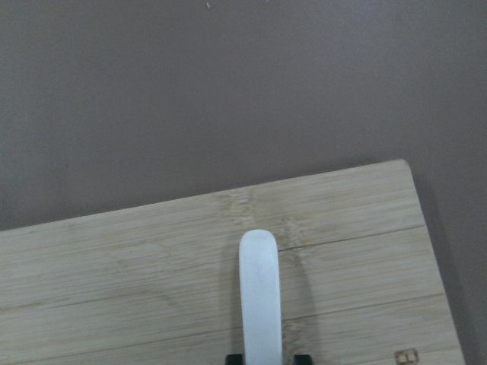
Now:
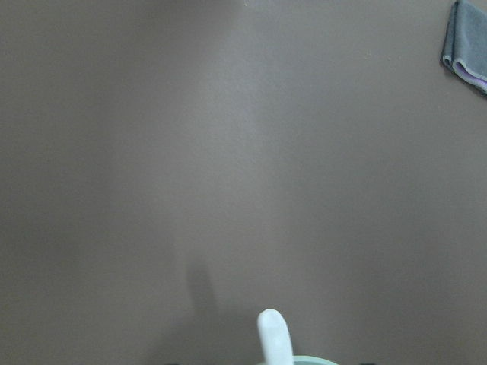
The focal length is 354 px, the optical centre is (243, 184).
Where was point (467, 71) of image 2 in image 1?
out of view
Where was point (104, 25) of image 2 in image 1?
out of view
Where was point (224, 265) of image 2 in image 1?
out of view
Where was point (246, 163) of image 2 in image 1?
out of view
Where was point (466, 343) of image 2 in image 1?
out of view
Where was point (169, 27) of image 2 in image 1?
out of view
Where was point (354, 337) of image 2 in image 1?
out of view
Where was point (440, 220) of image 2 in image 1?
out of view
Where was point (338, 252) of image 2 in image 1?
out of view
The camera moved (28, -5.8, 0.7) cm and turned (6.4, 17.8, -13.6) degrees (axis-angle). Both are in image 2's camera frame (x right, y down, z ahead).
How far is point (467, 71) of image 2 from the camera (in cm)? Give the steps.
In image 1: out of view, so can't triangulate
Depth by eye ≈ 42.7 cm
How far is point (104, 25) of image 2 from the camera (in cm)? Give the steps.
In image 1: out of view, so can't triangulate
Depth by eye ≈ 31.1 cm
